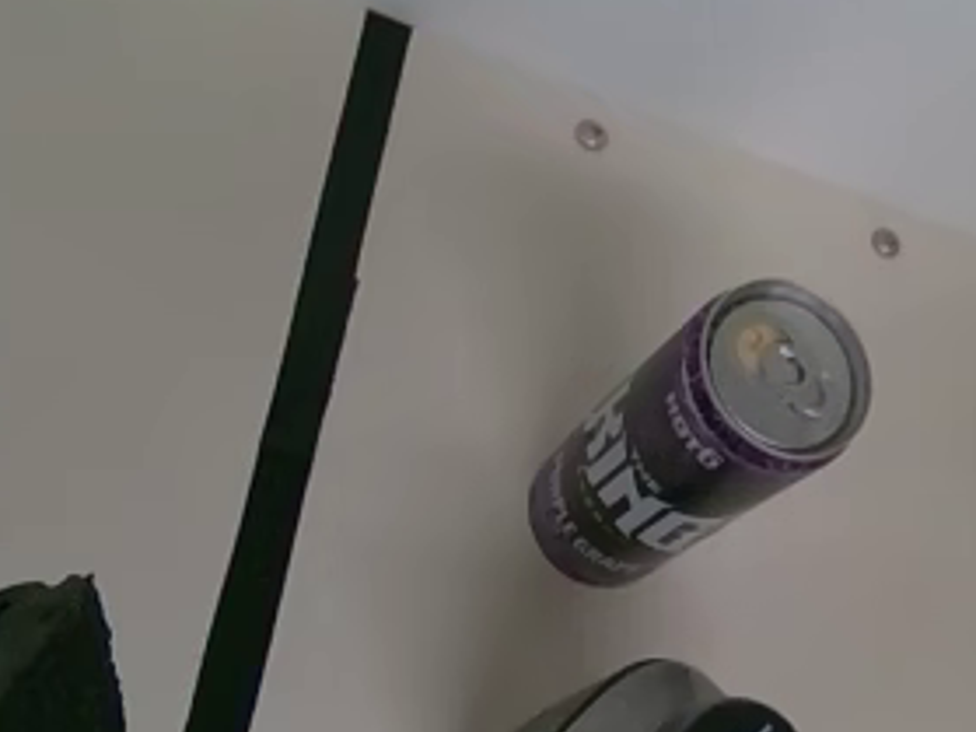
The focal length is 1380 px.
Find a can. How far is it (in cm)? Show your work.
Pixel: (746, 401)
Endpoints: (636, 373), (753, 502)
Size in pixels = sqrt((753 - 636)**2 + (502 - 373)**2) = 174 px
Physical size ~ 5.2 cm
Distance from the camera = focal length * physical size / size in pixels = 1380 * 5.2 / 174 = 41.2 cm
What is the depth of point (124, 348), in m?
0.465
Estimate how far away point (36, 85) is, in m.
0.476
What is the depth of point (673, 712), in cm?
36.1
